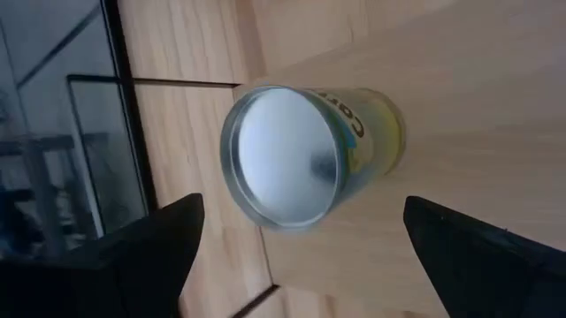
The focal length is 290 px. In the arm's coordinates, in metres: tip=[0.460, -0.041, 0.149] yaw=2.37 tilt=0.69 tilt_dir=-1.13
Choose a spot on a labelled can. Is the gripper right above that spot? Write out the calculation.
Labelled can: at (311, 140)
Where the gripper would land: (329, 203)
Offset right in the picture ≈ -0.009 m
Offset up in the picture ≈ 0.026 m
Picture right, in the arm's axes = (cos(yaw), sin(yaw)) = (cos(2.37), sin(2.37)) = (-0.717, 0.697)
Picture up, in the arm's axes = (-sin(yaw), cos(yaw)) = (-0.697, -0.717)
Move = offset right · picture right + offset up · picture up = -0.009 · (-0.717, 0.697) + 0.026 · (-0.697, -0.717) = (-0.012, -0.025) m
Target = tip + move = (0.460, -0.041) + (-0.012, -0.025) = (0.448, -0.066) m
Distance to move = √((-0.012)² + (-0.025)²) = 0.028 m
Lined up (within 0.02 m)? 0.028 ≥ 0.02, so no
